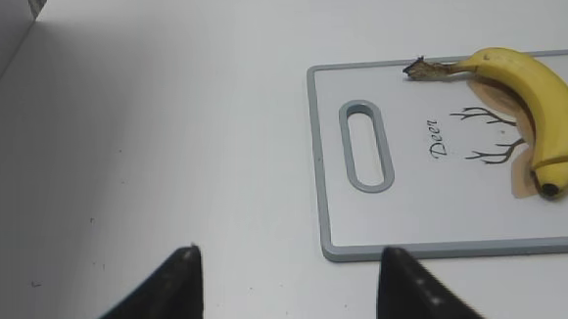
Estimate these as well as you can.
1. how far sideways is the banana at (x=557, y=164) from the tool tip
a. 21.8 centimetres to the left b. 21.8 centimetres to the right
b.
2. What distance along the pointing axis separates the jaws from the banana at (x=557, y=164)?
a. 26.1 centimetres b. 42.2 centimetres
a.
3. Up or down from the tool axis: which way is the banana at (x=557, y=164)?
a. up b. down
b.
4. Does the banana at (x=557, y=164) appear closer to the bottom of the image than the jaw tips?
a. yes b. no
b.
